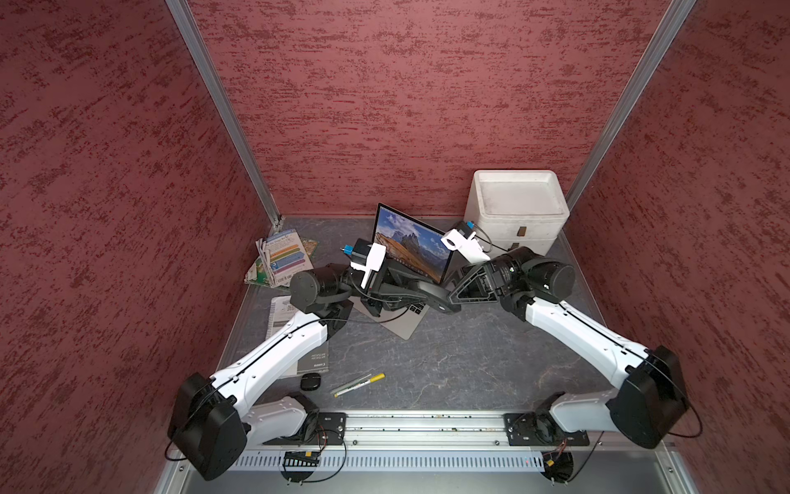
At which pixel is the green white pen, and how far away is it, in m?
(358, 379), 0.819 m
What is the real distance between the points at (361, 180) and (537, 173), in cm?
62.4
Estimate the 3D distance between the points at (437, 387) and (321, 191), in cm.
81.2
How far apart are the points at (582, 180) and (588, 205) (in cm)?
9.5
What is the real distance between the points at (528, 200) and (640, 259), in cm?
35.2
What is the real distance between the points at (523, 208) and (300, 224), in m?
0.846
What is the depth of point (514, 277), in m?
0.537
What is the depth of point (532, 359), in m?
0.871
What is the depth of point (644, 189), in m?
0.841
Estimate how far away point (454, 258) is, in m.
0.932
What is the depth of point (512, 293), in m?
0.560
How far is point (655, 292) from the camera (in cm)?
79.9
